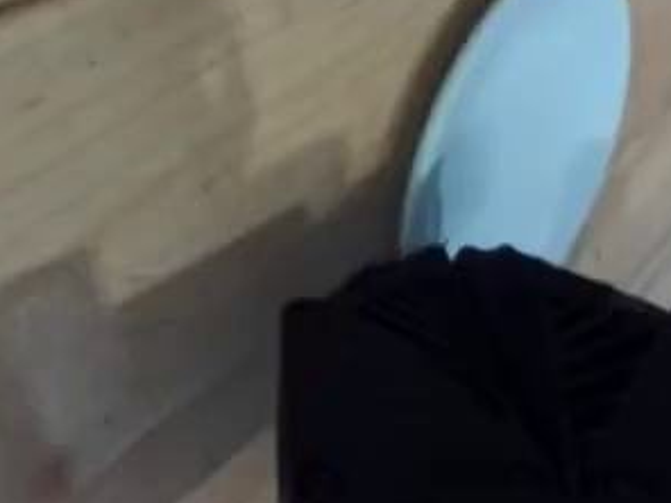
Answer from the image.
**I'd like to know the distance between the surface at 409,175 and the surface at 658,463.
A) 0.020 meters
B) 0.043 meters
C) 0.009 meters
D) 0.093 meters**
D

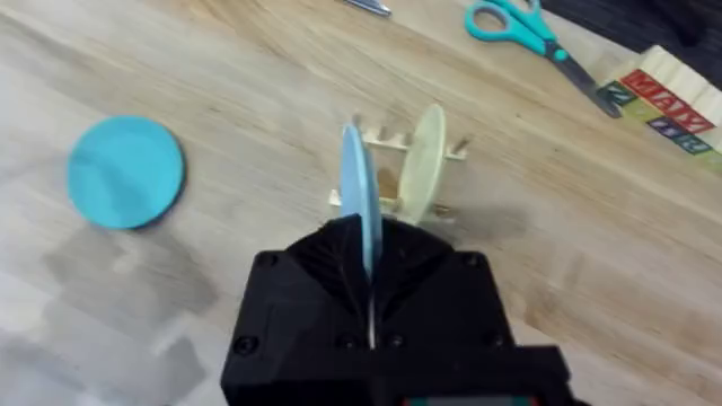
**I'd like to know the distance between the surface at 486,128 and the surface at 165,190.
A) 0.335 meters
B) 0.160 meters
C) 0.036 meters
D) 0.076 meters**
A

